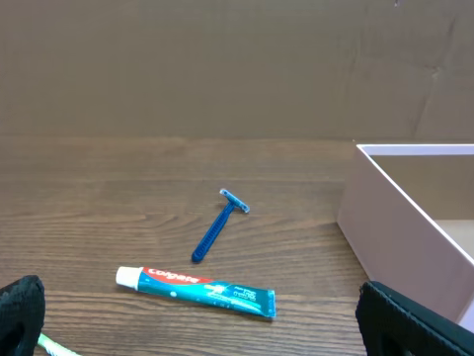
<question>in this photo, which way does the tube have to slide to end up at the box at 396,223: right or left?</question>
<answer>right</answer>
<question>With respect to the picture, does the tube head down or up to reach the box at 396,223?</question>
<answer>up</answer>
